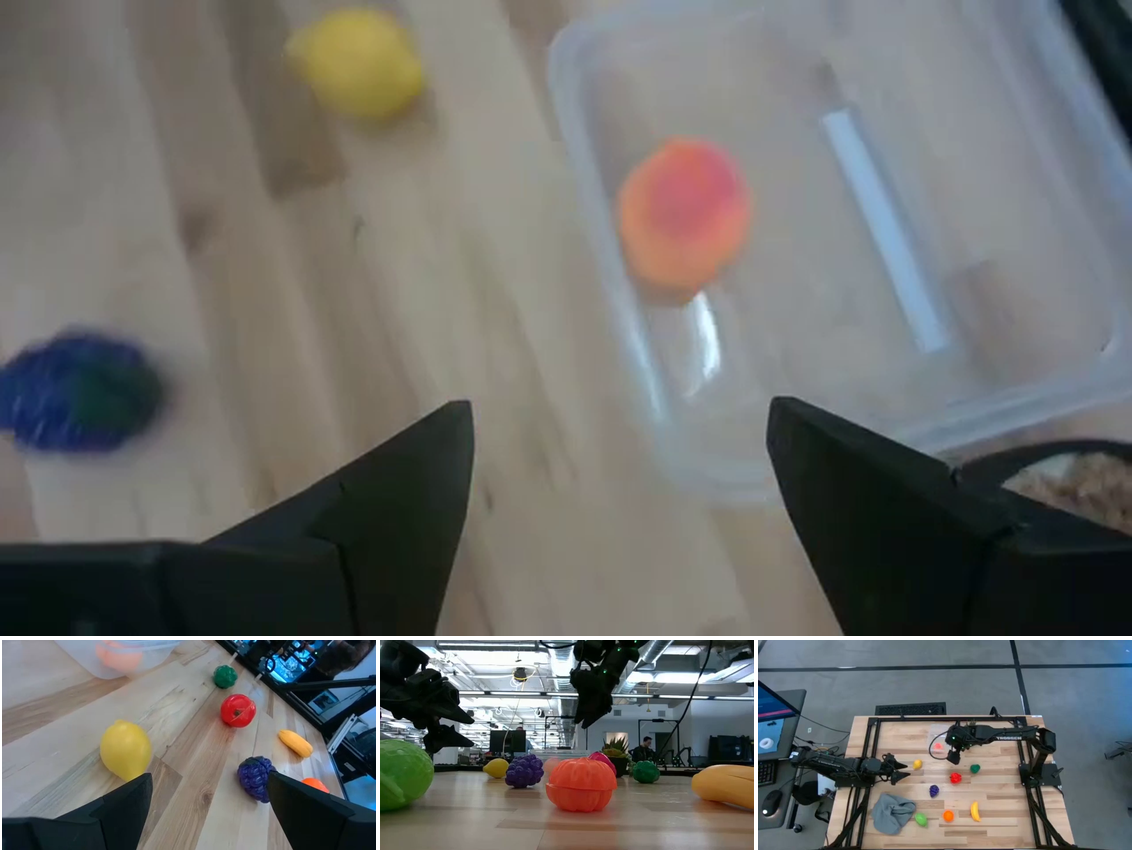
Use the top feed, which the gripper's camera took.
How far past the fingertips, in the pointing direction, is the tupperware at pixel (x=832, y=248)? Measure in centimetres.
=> around 14.9 centimetres
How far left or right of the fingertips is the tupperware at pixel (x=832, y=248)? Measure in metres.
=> 0.104 metres to the right
